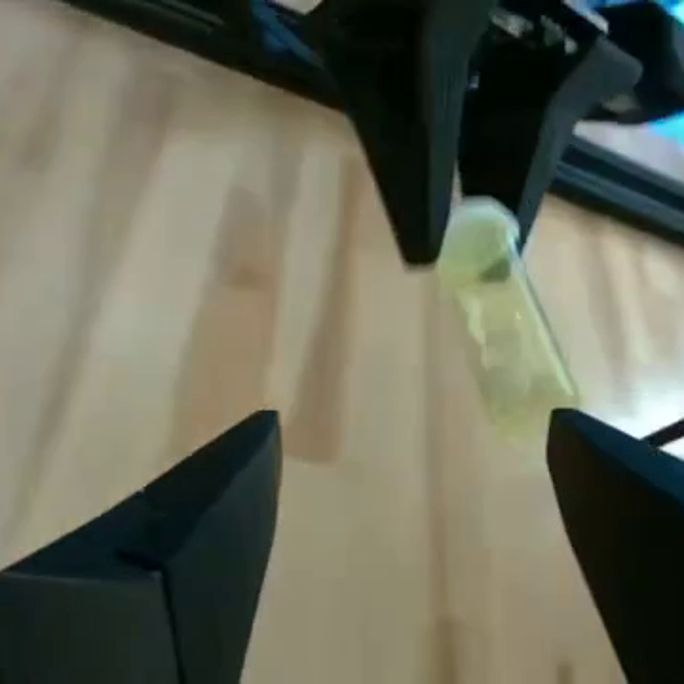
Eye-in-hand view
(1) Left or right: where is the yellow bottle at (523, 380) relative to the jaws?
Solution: The yellow bottle is positioned to the gripper's right.
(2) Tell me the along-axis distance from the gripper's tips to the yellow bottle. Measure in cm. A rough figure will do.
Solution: The axial distance from the jaws to the yellow bottle is 5 centimeters.
